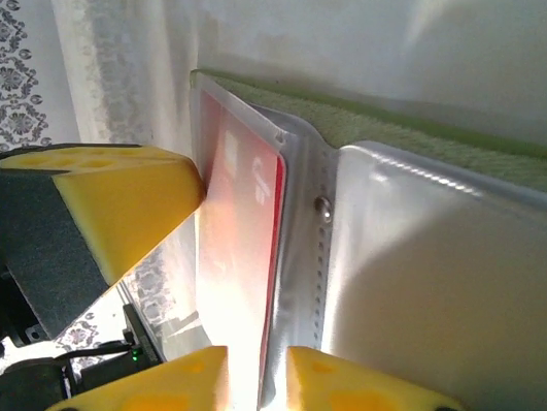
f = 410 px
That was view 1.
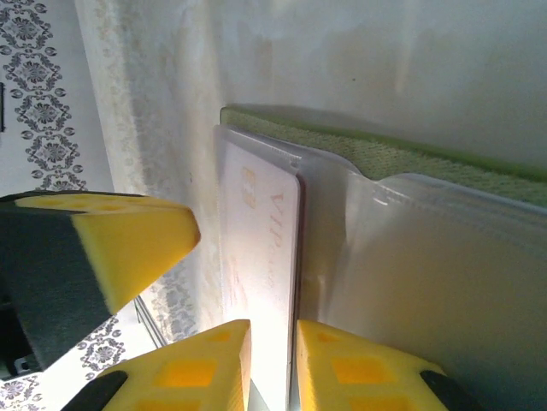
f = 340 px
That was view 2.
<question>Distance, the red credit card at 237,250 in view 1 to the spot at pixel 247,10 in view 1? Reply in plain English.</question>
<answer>The spot at pixel 247,10 in view 1 lies at a distance from the red credit card at 237,250 in view 1 of about 6.8 centimeters.</answer>
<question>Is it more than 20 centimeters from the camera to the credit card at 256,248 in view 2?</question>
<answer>Nope</answer>
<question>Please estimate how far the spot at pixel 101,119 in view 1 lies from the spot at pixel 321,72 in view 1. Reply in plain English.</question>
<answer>The real-world distance between the spot at pixel 101,119 in view 1 and the spot at pixel 321,72 in view 1 is approximately 30.9 centimeters.</answer>
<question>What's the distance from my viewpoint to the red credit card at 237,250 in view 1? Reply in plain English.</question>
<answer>Along the camera's viewing axis, the red credit card at 237,250 in view 1 is 12.6 centimeters out.</answer>
